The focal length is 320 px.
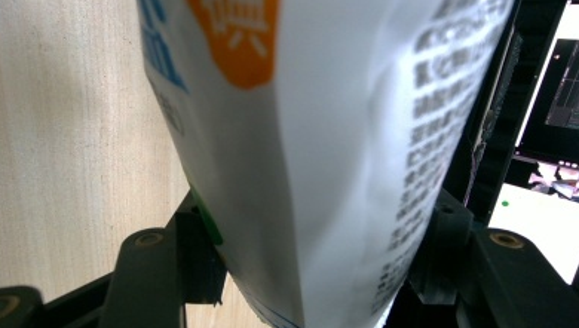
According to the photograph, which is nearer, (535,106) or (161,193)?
(161,193)

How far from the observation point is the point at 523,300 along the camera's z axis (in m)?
0.055

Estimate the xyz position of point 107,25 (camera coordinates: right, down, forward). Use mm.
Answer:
(-89, -68, 154)

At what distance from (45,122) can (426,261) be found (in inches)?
6.47

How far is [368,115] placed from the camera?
0.143 feet

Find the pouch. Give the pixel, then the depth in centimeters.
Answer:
(322, 134), 4.4 centimeters

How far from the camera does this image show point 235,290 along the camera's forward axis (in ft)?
1.024

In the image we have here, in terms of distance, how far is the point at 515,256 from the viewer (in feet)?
0.218

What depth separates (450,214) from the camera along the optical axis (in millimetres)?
77

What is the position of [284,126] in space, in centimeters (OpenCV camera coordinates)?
(-0.1, -0.5, 4.2)

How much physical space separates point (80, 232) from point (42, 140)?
0.179 feet

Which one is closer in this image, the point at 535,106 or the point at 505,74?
the point at 505,74

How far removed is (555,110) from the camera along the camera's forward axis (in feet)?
4.212

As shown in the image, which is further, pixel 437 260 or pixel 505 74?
pixel 505 74

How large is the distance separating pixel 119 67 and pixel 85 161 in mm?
52

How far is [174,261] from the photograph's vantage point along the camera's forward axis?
6.3 cm

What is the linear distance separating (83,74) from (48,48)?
0.018 m

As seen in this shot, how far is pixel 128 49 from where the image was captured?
16.6cm

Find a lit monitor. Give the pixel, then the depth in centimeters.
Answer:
(558,97), 126.7 centimeters
